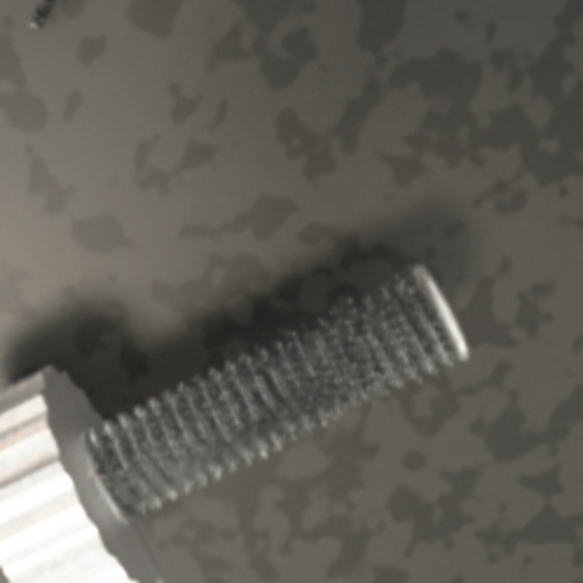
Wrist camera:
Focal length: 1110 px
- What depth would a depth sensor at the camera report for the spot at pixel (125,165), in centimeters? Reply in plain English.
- The spot at pixel (125,165) sits about 21.8 centimetres away.
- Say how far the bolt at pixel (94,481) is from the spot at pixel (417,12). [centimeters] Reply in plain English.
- About 10.7 centimetres apart.
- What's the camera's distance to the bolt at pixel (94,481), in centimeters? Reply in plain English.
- About 19.9 centimetres.
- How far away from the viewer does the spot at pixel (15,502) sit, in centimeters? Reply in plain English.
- Roughly 18.6 centimetres from the viewpoint.
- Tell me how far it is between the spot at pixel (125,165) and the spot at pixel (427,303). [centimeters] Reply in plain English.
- Somewhere around 6.5 centimetres.
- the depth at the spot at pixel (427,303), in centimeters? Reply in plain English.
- Its depth is about 20.2 centimetres.
